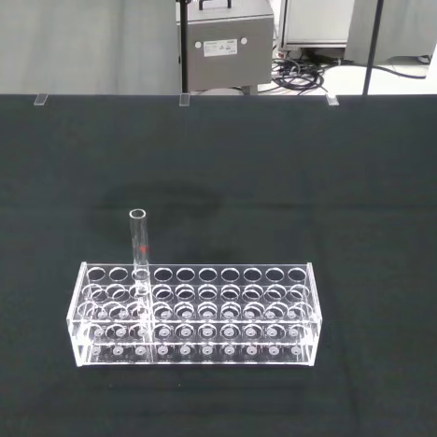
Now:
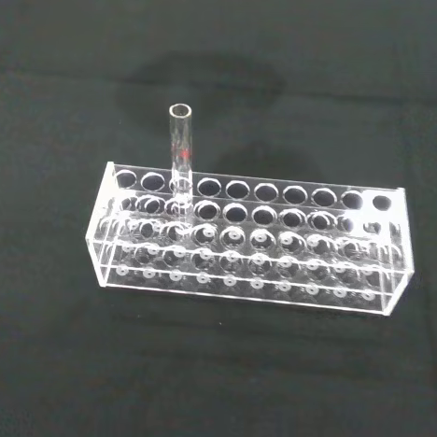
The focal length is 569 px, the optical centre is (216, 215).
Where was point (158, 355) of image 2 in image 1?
[129, 414]
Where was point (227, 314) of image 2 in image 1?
[184, 376]
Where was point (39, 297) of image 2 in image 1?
[27, 378]
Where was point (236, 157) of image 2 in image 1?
[185, 256]
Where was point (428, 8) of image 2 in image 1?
[327, 138]
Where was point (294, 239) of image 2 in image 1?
[233, 308]
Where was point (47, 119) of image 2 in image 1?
[28, 240]
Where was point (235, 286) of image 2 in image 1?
[190, 354]
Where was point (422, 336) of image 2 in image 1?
[341, 379]
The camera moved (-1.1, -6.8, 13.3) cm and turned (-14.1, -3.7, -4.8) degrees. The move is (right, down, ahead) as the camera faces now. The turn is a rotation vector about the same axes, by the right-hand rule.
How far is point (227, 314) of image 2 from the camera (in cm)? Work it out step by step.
Same point in image 1: (184, 376)
Lens distortion: small
With the camera's turn undone = (184, 376) rotated by (14.1, 3.7, 4.8) degrees = (214, 230)
Parallax in y = 230 - 314 = -84 px
Pixels from centre = 230 - 215 = 15 px
Depth = (focal length * move down - pixels from centre * move ahead) / parallax = (569 * (-6.8) - 15 * 13.3) / (-84) = (-3869.2 - 199.5) / (-84) = -4068.7 / (-84) = 48.4 cm
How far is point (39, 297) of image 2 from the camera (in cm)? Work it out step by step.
Same point in image 1: (27, 378)
Lens distortion: small
With the camera's turn undone = (27, 378) rotated by (14.1, 3.7, 4.8) degrees = (66, 218)
Parallax in y = 218 - 297 = -79 px
Pixels from centre = 218 - 215 = 3 px
Depth = (focal length * move down - pixels from centre * move ahead) / parallax = (569 * (-6.8) - 3 * 13.3) / (-79) = (-3869.2 - 39.9) / (-79) = -3909.1 / (-79) = 49.5 cm
